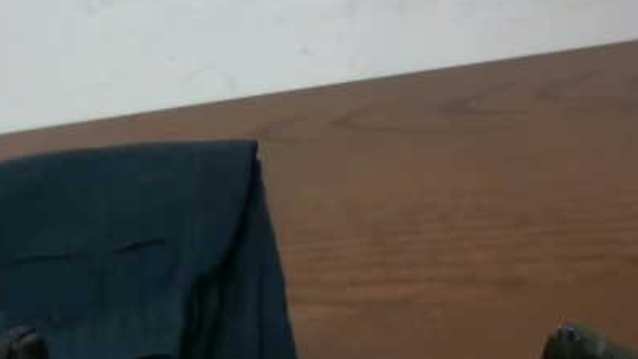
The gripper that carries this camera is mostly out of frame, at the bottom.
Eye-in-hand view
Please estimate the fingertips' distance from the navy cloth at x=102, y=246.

10.5 inches

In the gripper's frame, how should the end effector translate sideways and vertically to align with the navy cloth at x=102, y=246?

left by 4.9 inches, down by 4.7 inches

